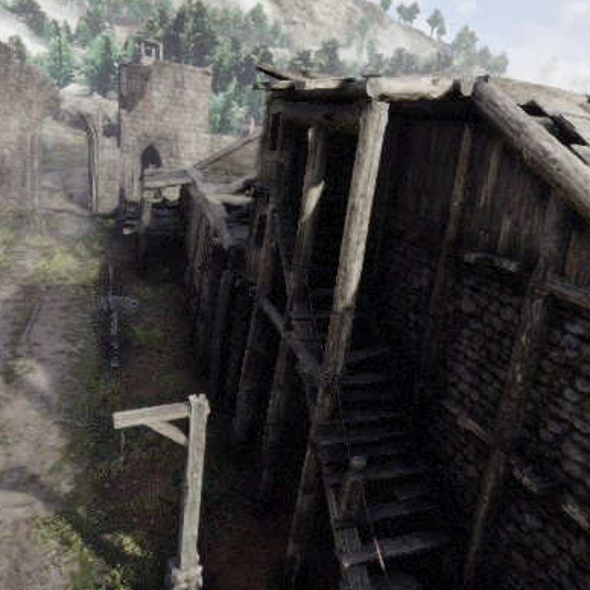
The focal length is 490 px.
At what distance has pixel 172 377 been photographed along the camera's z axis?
724 inches

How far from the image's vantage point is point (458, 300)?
9183 millimetres

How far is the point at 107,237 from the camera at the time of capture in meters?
31.9

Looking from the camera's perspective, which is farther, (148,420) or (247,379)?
(247,379)

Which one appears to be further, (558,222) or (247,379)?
(247,379)

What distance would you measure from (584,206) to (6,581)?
1282cm

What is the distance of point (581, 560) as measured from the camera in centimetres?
659

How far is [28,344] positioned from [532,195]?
18.5 m

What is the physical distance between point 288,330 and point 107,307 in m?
14.1

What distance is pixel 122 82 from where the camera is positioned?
122ft

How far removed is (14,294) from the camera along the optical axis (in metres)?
23.1

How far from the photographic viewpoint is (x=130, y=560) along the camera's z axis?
37.7ft

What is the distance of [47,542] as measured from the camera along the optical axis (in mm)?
11793

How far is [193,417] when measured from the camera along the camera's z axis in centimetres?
906

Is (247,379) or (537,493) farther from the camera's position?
(247,379)

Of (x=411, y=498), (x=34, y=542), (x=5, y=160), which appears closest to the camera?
(x=411, y=498)

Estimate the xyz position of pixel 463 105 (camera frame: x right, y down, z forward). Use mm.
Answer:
(3227, -3641, 8821)

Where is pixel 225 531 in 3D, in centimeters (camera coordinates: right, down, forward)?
(-162, 572, 1257)

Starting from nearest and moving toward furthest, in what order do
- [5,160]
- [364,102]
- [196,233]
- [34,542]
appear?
1. [364,102]
2. [34,542]
3. [196,233]
4. [5,160]

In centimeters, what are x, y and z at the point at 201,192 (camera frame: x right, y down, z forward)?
(-423, -479, 2263)

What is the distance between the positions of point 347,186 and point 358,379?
5.57 meters

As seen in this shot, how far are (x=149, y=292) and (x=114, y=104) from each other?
5347 cm

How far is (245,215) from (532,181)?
11.9 metres
